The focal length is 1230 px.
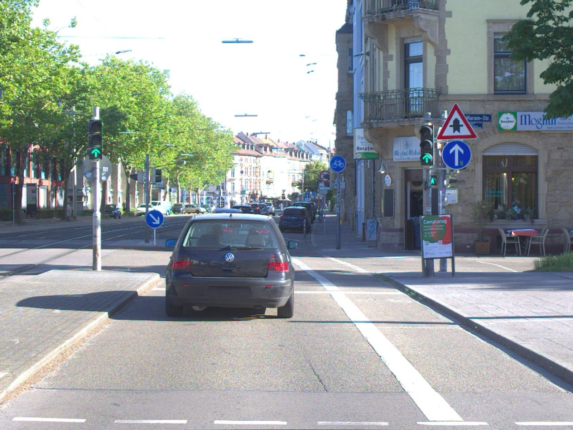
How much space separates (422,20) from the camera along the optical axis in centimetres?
4041

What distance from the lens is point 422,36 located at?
4084 centimetres

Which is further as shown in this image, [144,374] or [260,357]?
[260,357]

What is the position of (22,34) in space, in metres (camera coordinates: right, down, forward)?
(-12.34, -8.39, 57.35)

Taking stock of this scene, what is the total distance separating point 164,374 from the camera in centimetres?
1113

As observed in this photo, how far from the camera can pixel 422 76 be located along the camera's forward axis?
41.5 m

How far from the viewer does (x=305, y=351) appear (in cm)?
1304

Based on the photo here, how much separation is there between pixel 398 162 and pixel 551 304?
76.9 ft

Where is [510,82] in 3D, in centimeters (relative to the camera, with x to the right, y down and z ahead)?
(736, -433, 4031)

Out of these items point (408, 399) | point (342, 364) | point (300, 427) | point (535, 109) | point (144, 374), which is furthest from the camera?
point (535, 109)

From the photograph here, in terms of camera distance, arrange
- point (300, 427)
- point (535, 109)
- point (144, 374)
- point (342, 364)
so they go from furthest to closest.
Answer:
point (535, 109), point (342, 364), point (144, 374), point (300, 427)

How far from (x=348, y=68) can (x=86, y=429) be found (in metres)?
63.5

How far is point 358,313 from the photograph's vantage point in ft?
58.4

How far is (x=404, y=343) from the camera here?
13.9 meters

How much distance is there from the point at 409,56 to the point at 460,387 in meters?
31.5

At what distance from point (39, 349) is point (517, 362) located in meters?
4.76

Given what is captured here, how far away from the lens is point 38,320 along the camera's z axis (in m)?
15.0

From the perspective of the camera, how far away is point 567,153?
3960 centimetres

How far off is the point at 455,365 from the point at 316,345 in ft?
7.05

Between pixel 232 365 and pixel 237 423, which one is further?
pixel 232 365

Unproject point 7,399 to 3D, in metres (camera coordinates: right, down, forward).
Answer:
(-2.13, 1.39, 9.36)

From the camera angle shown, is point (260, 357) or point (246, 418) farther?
point (260, 357)

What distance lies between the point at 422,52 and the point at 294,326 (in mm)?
27183
